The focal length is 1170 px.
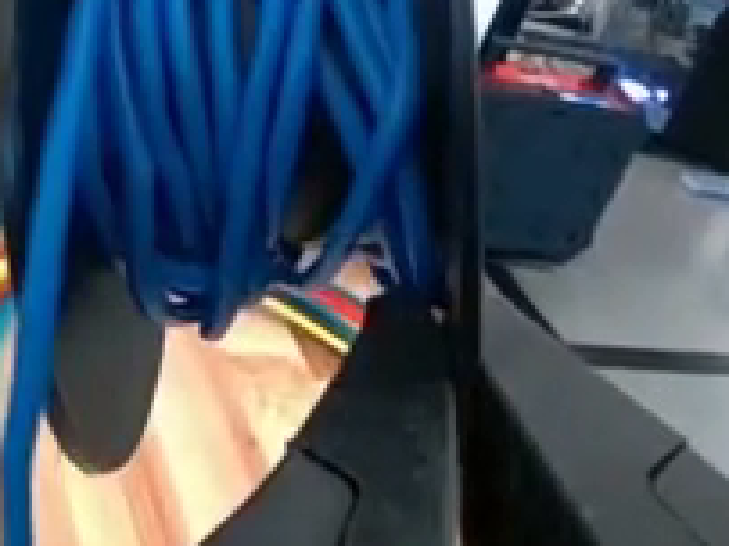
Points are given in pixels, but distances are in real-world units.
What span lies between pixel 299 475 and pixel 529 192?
2388 millimetres

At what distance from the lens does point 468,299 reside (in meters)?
0.095

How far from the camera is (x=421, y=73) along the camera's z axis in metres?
0.105

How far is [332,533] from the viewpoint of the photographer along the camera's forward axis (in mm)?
64

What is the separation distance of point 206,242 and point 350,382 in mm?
33

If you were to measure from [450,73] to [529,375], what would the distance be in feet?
0.089

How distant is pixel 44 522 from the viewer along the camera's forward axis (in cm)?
42.9

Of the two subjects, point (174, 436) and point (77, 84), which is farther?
point (174, 436)

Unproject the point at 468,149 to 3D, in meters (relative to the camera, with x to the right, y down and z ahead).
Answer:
(0.009, -0.011, 0.098)

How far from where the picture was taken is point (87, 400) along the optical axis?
0.382ft

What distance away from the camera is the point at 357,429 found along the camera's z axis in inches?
3.01

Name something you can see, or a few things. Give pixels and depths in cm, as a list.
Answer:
- black spool (217, 105): 10.7 cm

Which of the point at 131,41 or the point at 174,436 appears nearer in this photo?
the point at 131,41

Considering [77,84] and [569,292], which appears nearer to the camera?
[77,84]

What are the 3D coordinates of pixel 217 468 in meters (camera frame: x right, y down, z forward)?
(-0.061, 0.079, 0.484)

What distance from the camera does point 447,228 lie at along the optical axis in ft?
0.340

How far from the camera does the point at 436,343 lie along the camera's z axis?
0.092 metres

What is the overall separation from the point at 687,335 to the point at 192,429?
2153 mm
